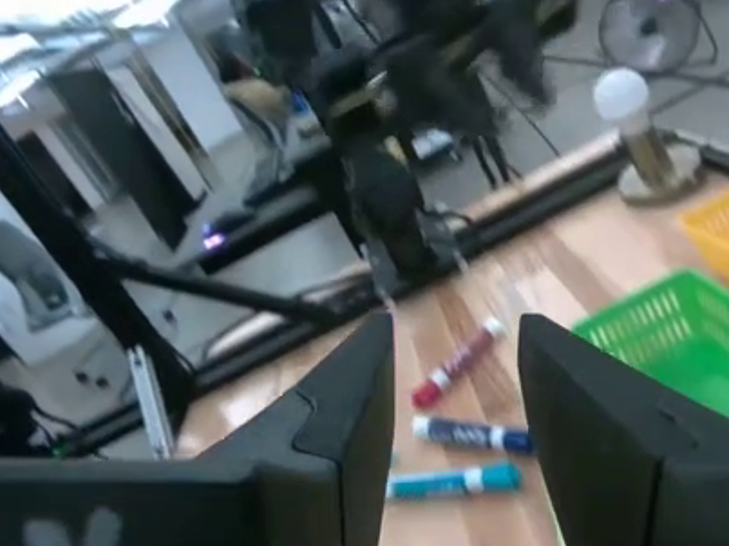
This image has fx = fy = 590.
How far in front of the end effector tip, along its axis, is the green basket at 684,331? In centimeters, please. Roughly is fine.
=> I'd say 32 centimeters.
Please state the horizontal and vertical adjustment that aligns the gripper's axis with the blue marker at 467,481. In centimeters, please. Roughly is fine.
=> The alignment correction needed for the blue marker at 467,481 in gripper coordinates is 4 centimeters to the right and 27 centimeters down.
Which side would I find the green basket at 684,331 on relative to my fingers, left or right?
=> Right, I think.
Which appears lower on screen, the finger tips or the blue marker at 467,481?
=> In the image, the blue marker at 467,481 appears lower than the finger tips.
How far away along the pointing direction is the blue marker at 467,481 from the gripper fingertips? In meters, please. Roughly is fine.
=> About 0.25 meters along the axis.
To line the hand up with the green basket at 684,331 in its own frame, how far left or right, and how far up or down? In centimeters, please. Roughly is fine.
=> It's 22 centimeters to the right and 18 centimeters down.
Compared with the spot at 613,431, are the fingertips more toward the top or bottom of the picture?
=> The fingertips are closer to the top edge than the spot at 613,431.
